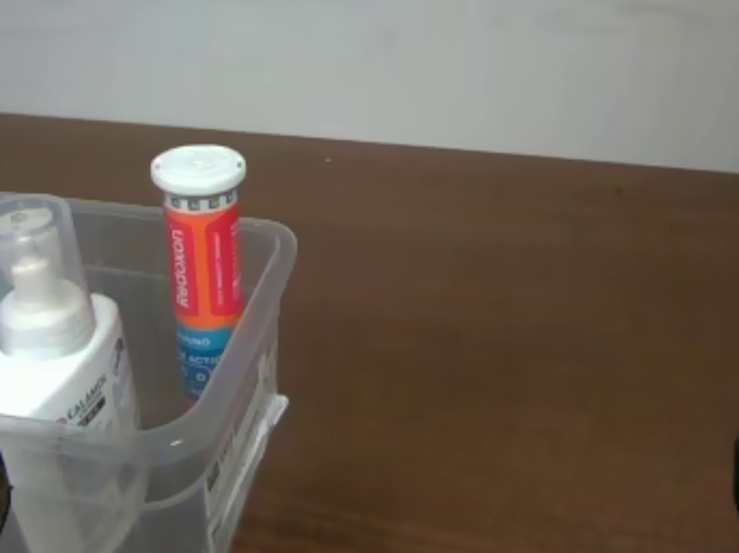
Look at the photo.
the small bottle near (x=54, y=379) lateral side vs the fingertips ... left
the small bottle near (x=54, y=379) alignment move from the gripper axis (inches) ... 4 left, 3 down
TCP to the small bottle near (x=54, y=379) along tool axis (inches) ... 4
